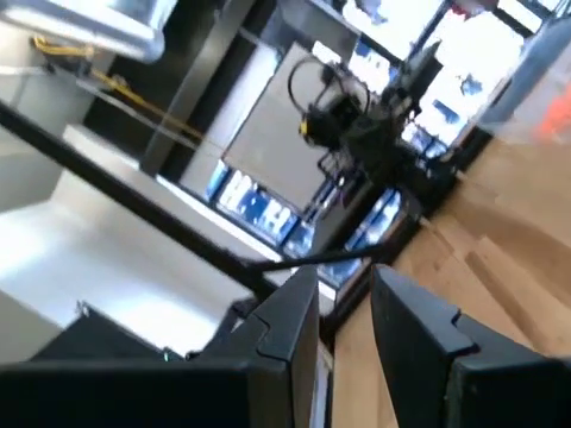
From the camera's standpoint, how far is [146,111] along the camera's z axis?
372.5 cm

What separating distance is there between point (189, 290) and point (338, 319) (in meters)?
2.903

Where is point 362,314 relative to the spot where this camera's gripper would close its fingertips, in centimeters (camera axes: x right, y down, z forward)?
(13.3, 17.9, 64.1)

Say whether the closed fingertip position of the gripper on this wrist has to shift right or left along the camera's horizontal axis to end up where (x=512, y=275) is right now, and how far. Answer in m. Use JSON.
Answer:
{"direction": "right", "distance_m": 0.228}

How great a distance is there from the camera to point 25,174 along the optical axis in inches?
123.03

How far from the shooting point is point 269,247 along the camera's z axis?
3.844m

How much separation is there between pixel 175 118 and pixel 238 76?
0.712 meters

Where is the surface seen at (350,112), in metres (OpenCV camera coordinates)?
(0.104, -0.161, 0.606)

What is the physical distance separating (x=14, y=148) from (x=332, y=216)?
2.707m

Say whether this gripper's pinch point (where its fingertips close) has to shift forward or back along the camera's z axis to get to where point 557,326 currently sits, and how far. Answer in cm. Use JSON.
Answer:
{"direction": "forward", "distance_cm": 19.9}

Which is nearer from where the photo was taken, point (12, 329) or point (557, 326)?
point (557, 326)

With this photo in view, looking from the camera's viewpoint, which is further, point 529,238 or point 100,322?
point 100,322

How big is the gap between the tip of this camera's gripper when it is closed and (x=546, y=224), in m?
0.392

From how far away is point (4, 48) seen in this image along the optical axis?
2875 mm

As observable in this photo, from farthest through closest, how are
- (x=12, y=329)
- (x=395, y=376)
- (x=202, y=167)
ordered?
1. (x=202, y=167)
2. (x=12, y=329)
3. (x=395, y=376)

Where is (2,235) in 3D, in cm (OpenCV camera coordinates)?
(-195.6, 15.3, 279.4)

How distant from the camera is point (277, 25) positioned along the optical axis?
3478 mm

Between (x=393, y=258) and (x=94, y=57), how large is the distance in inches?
147.86

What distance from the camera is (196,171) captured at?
3793 mm

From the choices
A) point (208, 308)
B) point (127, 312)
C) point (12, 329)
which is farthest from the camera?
point (208, 308)

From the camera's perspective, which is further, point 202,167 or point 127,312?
point 202,167

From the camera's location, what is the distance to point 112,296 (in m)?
2.820

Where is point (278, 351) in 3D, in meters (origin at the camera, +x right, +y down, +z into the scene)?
(-0.001, 0.021, 0.060)

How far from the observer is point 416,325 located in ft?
0.228

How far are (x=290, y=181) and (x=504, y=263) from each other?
10.319 ft

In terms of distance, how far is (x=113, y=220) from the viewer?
3.484 metres

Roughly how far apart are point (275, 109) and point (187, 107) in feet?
2.840
